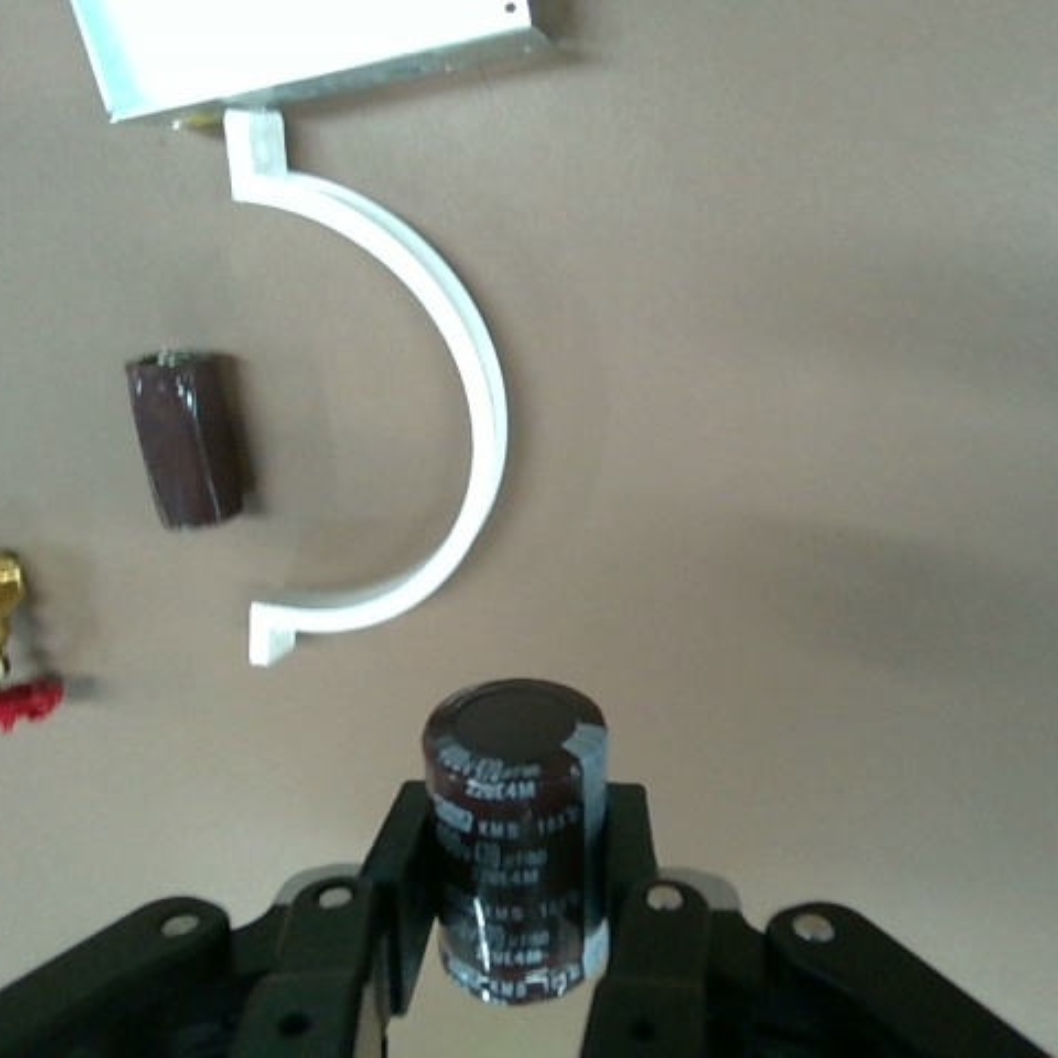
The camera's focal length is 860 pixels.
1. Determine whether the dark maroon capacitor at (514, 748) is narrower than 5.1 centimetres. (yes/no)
Yes
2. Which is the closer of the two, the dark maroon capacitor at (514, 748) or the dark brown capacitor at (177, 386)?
The closer one is the dark maroon capacitor.
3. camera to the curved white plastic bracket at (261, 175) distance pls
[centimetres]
It's roughly 27 centimetres from the lens.
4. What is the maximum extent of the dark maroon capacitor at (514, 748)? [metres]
That's around 0.05 metres.
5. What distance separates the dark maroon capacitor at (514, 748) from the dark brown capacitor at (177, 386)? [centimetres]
Looks like 23 centimetres.
